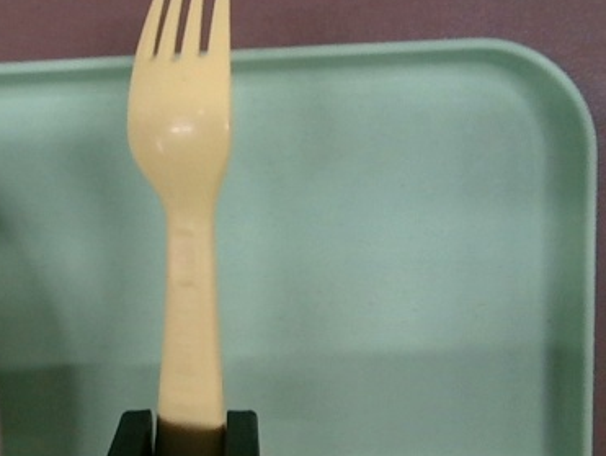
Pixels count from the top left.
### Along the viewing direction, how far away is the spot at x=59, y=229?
190 mm

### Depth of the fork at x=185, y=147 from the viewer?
149 mm

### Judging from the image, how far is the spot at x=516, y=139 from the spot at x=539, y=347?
66 mm

